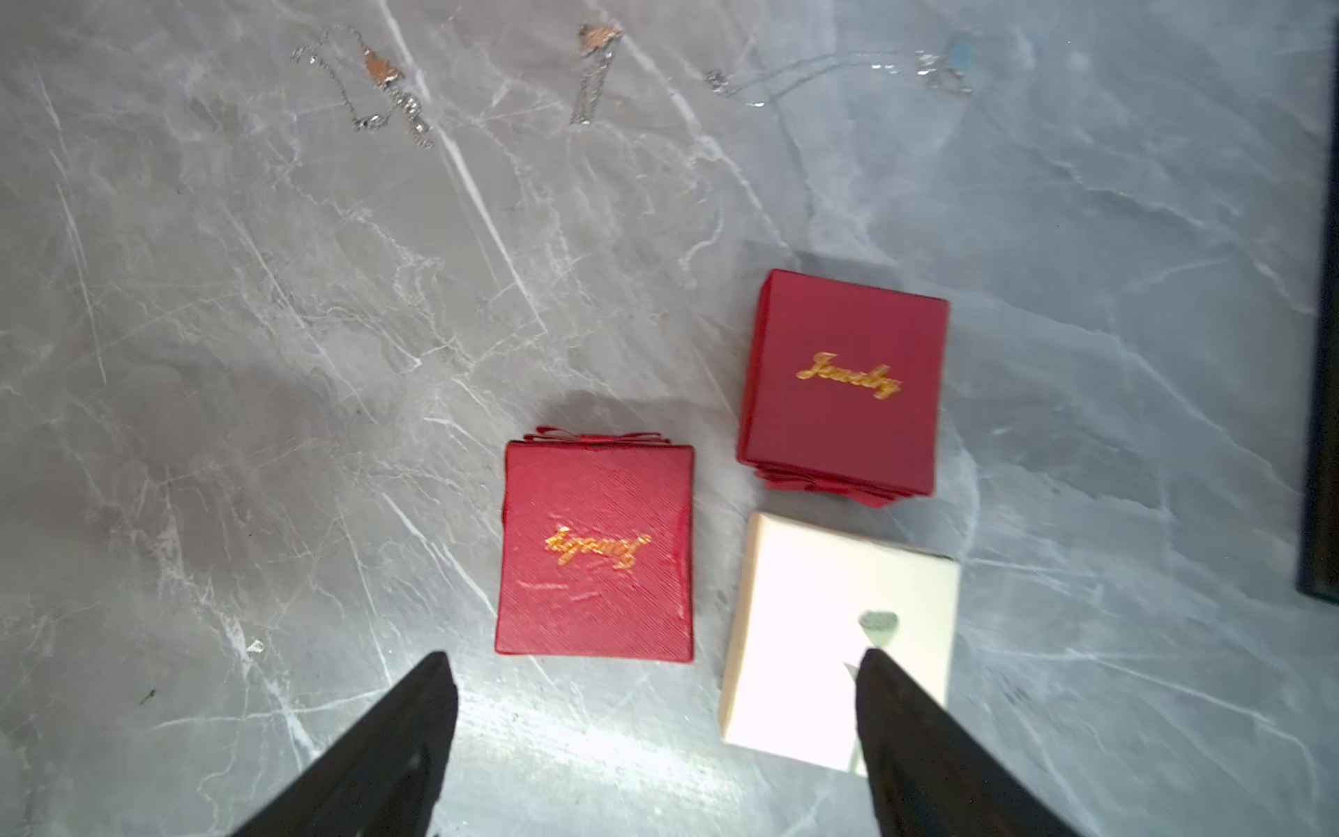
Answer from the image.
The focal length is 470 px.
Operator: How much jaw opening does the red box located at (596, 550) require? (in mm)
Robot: ~81 mm.
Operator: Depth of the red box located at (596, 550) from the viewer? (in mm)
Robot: ~204 mm.
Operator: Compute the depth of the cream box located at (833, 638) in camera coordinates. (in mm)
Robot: ~196 mm.
